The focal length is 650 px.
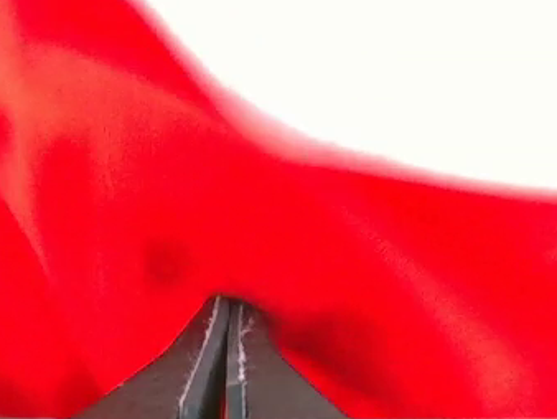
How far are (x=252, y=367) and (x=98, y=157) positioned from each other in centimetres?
8.1

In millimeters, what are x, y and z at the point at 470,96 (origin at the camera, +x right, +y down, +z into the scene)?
(50, -29, 170)

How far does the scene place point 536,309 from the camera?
16.1 centimetres

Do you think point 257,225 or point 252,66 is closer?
point 257,225

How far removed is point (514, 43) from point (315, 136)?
0.182ft

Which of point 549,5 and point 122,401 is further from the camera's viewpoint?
point 549,5

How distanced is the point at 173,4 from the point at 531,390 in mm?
137

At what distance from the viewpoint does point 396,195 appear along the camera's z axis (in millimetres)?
160

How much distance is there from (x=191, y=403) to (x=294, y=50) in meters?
0.11

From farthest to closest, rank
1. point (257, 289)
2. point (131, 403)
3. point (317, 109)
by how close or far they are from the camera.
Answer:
point (317, 109), point (257, 289), point (131, 403)

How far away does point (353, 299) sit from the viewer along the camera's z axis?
153 mm

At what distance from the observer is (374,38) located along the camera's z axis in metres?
0.17

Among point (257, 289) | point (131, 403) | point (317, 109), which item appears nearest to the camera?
point (131, 403)

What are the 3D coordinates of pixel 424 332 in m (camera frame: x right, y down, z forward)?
(0.035, 0.029, 0.154)

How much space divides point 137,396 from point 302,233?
0.242 ft

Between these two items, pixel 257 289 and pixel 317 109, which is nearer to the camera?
pixel 257 289

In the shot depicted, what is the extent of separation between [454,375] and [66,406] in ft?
0.34

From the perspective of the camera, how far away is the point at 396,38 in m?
0.17

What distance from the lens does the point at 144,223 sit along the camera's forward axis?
0.16 meters

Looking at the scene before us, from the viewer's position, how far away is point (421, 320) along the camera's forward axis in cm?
15.4

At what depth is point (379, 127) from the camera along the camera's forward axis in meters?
0.18

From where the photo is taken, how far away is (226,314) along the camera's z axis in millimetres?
135

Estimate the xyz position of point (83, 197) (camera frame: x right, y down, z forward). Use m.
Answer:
(-0.049, -0.003, 0.161)
